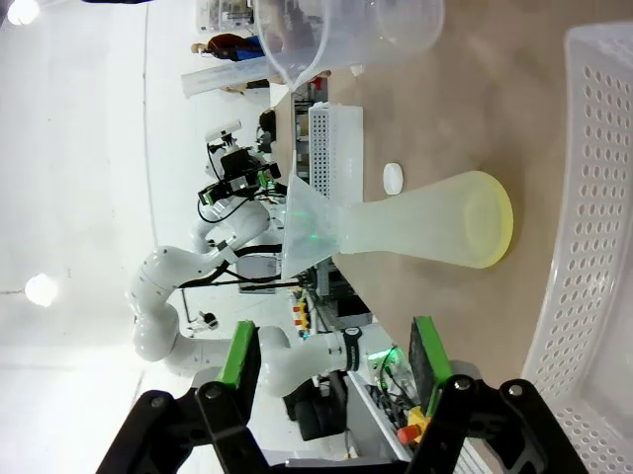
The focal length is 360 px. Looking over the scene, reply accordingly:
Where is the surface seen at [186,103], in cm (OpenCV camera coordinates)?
(-165.7, -173.3, 405.0)

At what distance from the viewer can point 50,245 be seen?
395.8 centimetres

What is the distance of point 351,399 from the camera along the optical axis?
1.23m

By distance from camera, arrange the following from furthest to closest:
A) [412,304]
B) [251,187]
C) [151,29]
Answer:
[151,29] → [251,187] → [412,304]

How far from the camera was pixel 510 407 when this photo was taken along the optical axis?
0.271 ft

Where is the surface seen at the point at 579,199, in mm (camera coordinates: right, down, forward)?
(158, -25, 176)

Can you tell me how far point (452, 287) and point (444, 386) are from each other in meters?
0.38

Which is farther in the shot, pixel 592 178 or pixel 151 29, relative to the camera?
pixel 151 29

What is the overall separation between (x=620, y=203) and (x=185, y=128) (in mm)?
4589

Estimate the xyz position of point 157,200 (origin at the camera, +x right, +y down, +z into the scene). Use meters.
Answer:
(-2.070, -0.520, 4.271)

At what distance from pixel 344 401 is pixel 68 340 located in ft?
13.52

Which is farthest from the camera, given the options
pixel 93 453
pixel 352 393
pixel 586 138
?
pixel 93 453

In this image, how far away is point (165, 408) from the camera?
0.291ft

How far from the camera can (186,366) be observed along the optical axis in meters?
0.86

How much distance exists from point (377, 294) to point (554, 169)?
0.49 metres

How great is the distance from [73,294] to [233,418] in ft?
17.72

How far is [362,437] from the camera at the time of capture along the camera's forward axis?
3.681 feet

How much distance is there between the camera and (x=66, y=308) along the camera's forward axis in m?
4.20

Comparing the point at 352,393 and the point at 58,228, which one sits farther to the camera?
the point at 58,228

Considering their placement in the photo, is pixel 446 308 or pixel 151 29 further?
pixel 151 29

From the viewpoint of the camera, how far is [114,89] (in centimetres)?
373.9

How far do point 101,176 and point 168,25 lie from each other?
213.7 centimetres

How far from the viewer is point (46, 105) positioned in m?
3.50
